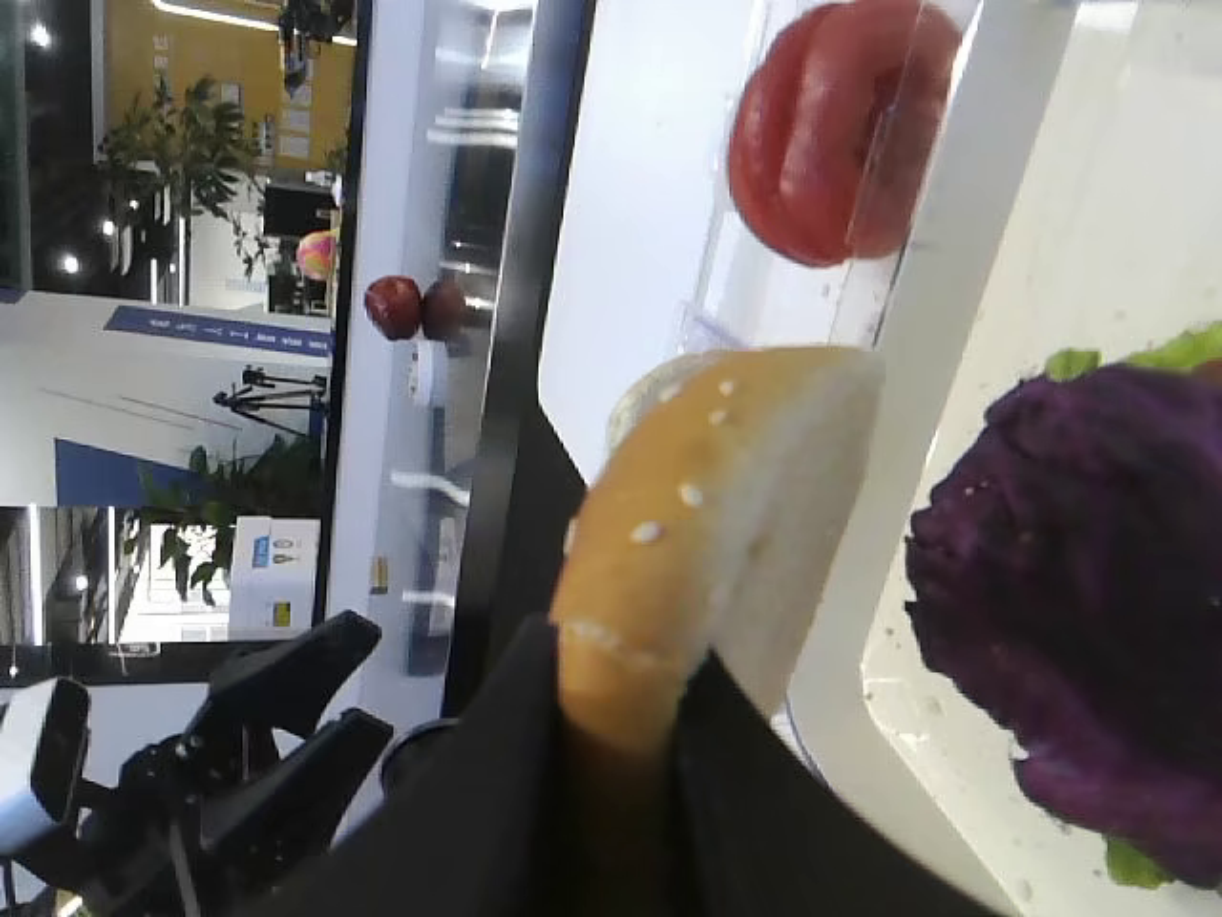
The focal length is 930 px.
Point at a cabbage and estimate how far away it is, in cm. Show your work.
Location: (1066, 545)
Opposite edges: (1064, 375), (1064, 818)
Size in the image = 818 - 375 = 443 px
Actual size ~ 8.6 cm
Distance from the camera = focal length * actual size / size in the image = 930 * 8.6 / 443 = 18.1 cm
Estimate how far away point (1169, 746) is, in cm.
16.0
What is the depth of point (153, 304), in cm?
488.8
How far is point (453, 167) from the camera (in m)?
1.248
